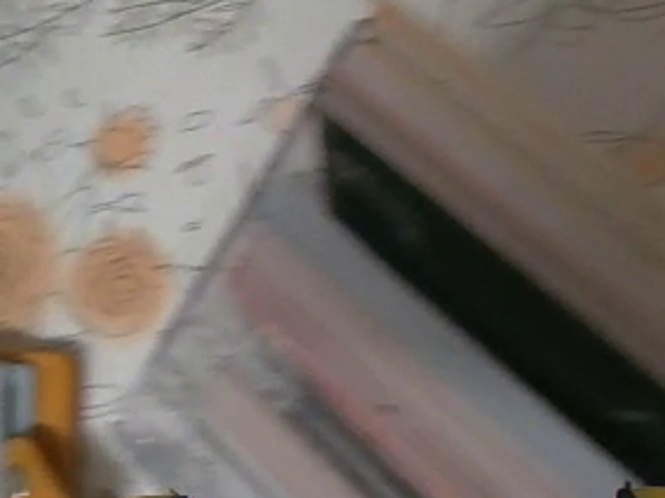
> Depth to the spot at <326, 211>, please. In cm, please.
Around 15.2 cm
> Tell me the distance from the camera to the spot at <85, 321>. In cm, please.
Around 25.2 cm
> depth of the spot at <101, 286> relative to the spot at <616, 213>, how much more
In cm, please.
Around 12.5 cm
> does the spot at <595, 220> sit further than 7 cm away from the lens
Yes
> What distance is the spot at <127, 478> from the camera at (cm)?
Around 24.5 cm
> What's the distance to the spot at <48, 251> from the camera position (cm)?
Around 25.8 cm
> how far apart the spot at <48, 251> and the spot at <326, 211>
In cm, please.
Around 13.1 cm
